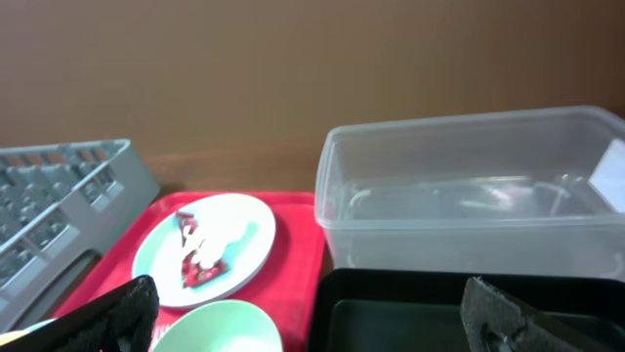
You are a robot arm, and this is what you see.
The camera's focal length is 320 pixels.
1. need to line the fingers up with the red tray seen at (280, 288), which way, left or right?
left
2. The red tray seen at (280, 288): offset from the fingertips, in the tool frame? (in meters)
left 0.033 m, then down 0.191 m, then forward 0.197 m
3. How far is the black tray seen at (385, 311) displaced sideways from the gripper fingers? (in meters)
right 0.074 m
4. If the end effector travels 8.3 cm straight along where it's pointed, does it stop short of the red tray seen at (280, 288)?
yep
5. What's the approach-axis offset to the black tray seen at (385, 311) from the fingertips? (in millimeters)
157 mm
